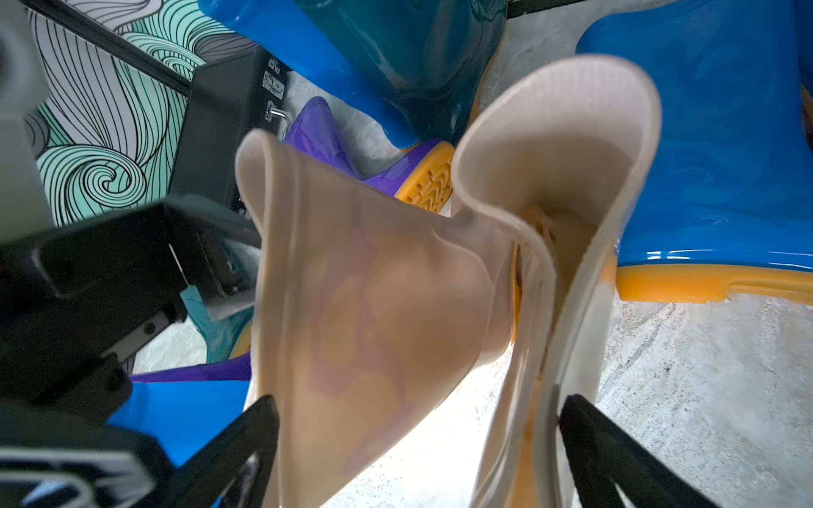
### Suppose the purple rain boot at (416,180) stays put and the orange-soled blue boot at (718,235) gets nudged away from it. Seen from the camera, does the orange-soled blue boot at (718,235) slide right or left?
Right.

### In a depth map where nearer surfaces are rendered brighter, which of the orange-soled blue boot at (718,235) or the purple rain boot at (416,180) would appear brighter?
The orange-soled blue boot.

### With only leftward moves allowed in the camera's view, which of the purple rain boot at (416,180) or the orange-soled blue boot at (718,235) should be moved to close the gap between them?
The orange-soled blue boot.

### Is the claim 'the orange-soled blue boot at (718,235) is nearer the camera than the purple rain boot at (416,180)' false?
No.

